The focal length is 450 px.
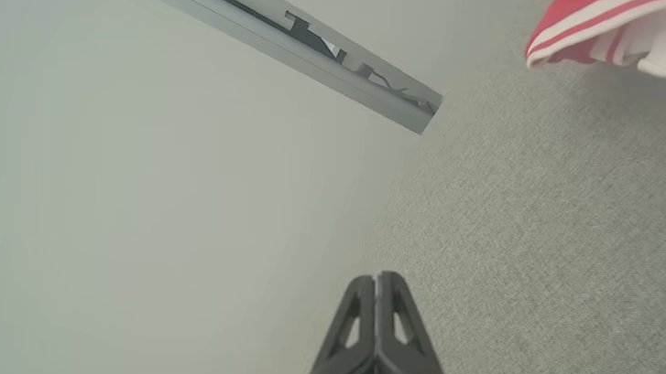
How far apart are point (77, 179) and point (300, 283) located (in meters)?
0.417

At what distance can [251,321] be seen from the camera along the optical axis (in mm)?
918

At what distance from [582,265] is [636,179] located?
4.2 centimetres

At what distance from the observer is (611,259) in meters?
0.174

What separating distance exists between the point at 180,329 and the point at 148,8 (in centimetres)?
59.7

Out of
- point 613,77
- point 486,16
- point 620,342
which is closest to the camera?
point 620,342

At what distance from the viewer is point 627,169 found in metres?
0.186

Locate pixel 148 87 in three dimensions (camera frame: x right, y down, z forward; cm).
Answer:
(-27.1, -14.4, 71.4)

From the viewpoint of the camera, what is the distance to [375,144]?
0.748 m

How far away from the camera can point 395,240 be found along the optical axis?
1.206 feet

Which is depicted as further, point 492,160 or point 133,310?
point 133,310

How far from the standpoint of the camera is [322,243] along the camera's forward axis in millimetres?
835

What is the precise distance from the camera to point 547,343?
0.600 feet

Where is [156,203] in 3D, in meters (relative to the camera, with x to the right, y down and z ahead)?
(-0.301, 0.030, 0.798)

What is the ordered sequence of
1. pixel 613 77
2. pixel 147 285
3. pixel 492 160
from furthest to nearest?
pixel 147 285 → pixel 492 160 → pixel 613 77

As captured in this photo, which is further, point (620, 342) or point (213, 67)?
point (213, 67)

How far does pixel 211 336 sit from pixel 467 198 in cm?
79.3

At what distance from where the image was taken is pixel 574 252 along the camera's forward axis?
0.192m

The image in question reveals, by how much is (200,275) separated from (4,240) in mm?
338

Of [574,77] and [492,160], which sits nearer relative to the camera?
[574,77]

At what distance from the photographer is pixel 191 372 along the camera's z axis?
0.985 meters

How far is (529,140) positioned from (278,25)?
50.6cm

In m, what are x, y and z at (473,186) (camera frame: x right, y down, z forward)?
(0.091, -0.001, 0.292)
